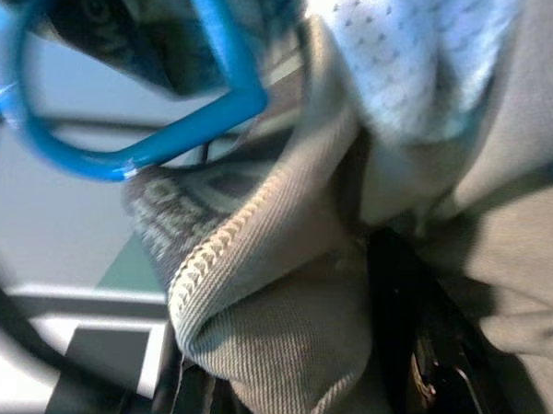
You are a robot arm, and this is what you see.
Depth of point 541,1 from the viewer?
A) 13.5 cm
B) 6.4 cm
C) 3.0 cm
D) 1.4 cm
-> B
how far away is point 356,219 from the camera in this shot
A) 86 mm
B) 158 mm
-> A
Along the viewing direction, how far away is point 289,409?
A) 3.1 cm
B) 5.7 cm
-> B
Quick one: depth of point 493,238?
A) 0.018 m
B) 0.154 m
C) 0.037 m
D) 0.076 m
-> D
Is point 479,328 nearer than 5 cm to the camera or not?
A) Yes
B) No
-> B
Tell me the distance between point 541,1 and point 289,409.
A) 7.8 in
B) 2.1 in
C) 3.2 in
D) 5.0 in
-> C
